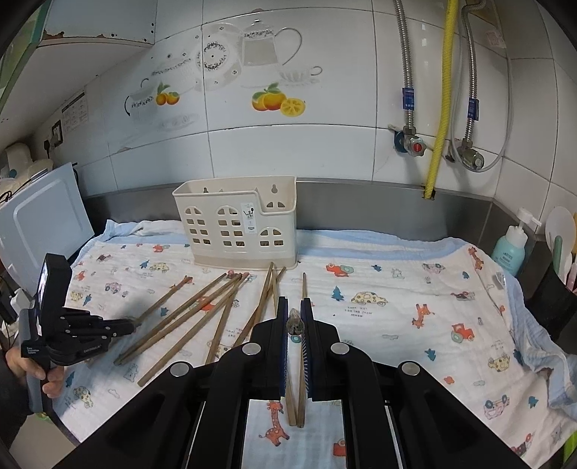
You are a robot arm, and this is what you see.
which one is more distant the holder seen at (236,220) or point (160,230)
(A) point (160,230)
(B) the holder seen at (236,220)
A
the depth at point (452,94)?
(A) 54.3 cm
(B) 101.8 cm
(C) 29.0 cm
C
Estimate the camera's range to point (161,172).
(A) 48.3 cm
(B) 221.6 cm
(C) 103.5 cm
A
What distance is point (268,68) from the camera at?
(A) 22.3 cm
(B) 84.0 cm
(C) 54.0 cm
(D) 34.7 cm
D
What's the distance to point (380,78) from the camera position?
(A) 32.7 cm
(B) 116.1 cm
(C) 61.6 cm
A
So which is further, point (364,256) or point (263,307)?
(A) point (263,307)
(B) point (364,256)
B
